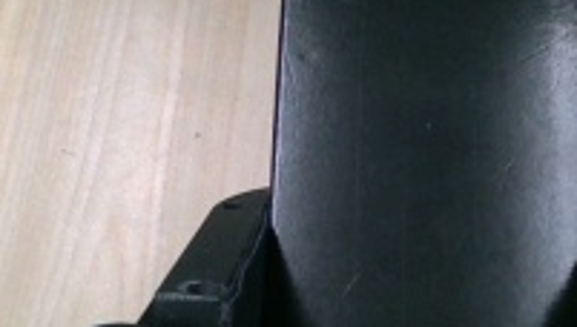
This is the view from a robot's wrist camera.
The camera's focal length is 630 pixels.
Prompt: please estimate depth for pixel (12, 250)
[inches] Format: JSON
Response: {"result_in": 8.9}

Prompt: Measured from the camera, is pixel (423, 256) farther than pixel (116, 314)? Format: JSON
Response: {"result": false}

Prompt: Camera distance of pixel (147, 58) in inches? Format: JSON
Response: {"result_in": 9.6}

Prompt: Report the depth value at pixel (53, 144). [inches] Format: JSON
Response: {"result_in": 9.3}

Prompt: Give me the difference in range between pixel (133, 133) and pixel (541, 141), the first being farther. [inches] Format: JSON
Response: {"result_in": 5.9}

